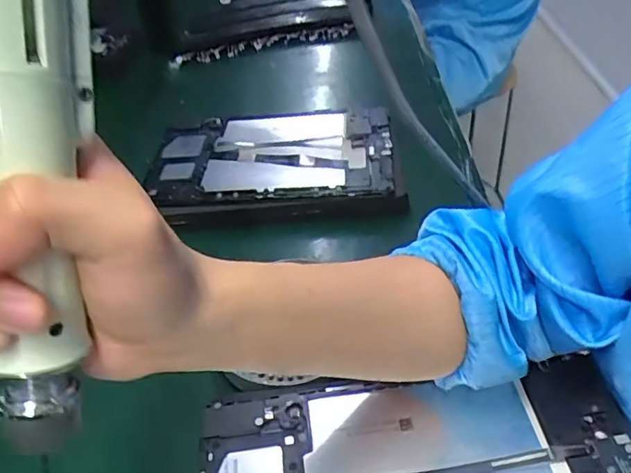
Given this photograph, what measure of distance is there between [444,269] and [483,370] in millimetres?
57

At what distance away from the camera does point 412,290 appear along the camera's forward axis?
0.944ft

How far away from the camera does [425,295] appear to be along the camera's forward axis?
0.951ft

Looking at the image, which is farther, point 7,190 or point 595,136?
point 595,136

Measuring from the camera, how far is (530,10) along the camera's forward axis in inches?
44.14

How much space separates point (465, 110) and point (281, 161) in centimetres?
71.6

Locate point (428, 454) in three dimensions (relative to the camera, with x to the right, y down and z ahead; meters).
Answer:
(0.064, 0.124, 0.316)

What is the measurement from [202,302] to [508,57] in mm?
1108

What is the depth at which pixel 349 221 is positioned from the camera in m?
0.50

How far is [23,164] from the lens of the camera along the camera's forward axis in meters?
0.16

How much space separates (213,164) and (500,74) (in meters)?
0.83

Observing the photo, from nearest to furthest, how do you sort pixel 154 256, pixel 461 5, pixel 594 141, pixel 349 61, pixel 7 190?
pixel 7 190
pixel 154 256
pixel 594 141
pixel 349 61
pixel 461 5

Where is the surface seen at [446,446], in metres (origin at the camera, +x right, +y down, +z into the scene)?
(0.075, 0.120, 0.319)

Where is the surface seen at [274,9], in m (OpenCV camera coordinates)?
(-0.063, -0.346, 0.851)

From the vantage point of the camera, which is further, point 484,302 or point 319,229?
point 319,229

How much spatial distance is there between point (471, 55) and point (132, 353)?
1.07 metres

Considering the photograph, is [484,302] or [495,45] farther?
[495,45]

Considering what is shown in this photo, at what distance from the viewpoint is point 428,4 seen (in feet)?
3.59

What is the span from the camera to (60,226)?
0.16 m

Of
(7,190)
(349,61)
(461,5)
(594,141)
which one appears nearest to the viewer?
(7,190)

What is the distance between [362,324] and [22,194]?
0.16 metres

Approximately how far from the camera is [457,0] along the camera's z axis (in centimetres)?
110.1

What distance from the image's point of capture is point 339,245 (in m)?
0.49
